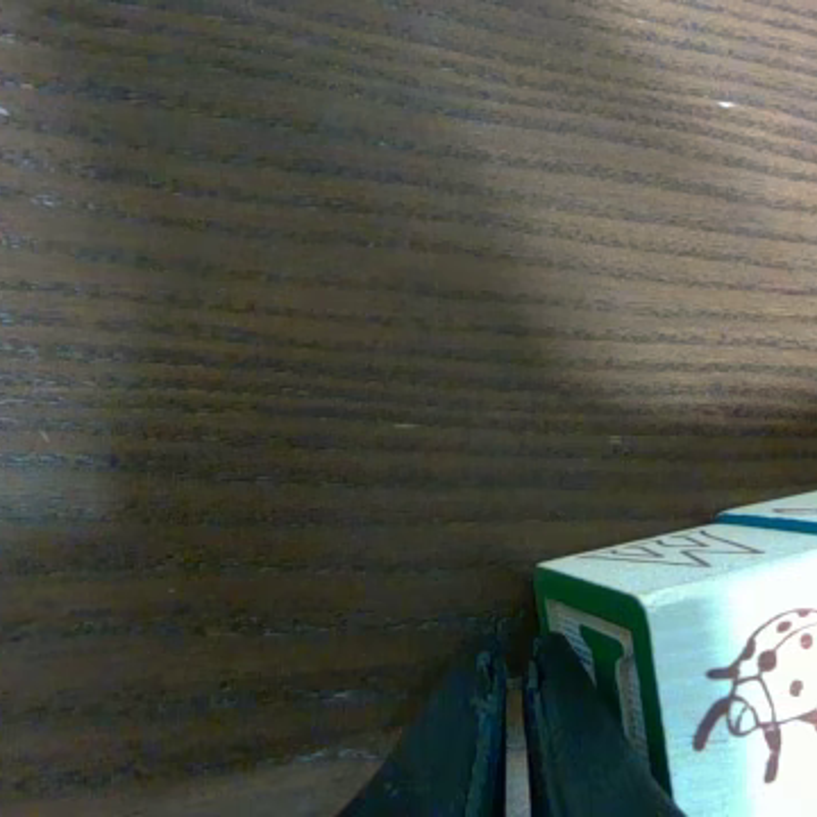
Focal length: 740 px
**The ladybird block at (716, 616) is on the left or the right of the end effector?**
The answer is right.

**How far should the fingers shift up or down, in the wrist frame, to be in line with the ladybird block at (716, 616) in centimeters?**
Target offset 2.3 centimeters up.

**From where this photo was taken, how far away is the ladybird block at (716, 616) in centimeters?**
Close to 7.1 centimeters.

